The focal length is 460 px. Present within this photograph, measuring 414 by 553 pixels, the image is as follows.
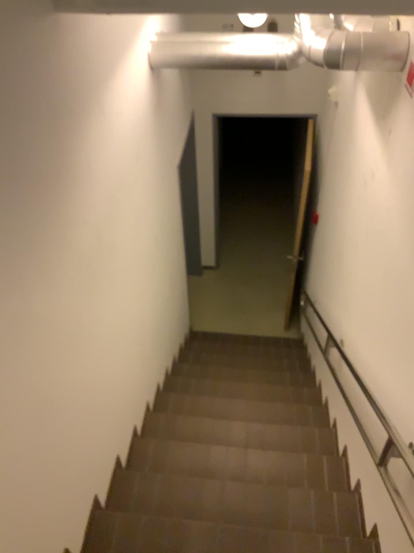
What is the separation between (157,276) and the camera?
3.01m

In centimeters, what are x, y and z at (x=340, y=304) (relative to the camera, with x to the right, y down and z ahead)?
(83, 21, 288)

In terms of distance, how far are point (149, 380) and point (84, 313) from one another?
133 cm

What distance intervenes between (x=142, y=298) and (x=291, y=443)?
121 centimetres

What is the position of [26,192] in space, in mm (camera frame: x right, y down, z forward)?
(-495, -215, 1276)

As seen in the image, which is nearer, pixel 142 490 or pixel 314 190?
pixel 142 490

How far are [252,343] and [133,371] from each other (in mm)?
2102

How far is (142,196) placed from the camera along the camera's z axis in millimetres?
2564

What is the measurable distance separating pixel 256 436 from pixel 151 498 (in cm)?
85

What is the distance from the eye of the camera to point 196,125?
4539 millimetres

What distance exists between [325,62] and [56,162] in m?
1.16

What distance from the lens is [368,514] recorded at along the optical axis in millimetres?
1966

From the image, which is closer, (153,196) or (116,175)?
(116,175)

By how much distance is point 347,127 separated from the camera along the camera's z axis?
300cm

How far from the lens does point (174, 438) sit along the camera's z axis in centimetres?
272

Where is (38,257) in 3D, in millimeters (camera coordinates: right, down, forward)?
(-496, -40, 1377)

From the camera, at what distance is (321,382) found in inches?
134

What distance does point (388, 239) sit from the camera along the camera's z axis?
198 cm

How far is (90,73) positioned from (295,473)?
2.12m

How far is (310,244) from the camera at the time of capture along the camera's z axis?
4508 mm

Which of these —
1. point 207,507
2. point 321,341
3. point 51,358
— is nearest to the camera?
point 51,358

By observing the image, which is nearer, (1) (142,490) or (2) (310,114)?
(1) (142,490)

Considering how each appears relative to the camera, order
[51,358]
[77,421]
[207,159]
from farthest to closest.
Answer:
[207,159] → [77,421] → [51,358]
